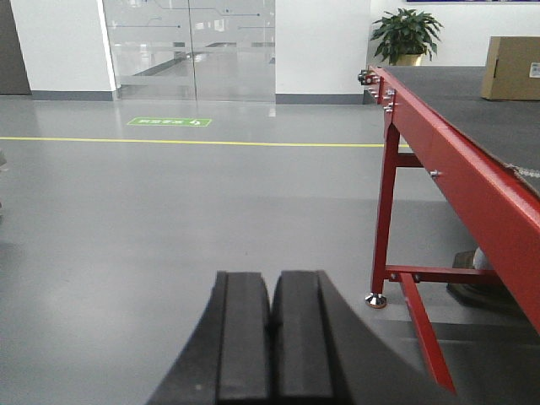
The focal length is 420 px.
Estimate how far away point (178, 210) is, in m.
2.201
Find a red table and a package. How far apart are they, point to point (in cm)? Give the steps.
Red table: pixel (456, 159), depth ≈ 75.2 cm
Package: pixel (510, 68), depth ≈ 105.0 cm
Gap in the image plane ≈ 36.1 cm
Depth gap = 105.0 - 75.2 = 29.8 cm
Total distance = √(gap in the image plane² + depth gap²) = √(36.1² + 29.8²) = 46.8 cm
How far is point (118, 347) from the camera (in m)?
1.340
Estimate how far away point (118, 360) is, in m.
1.295
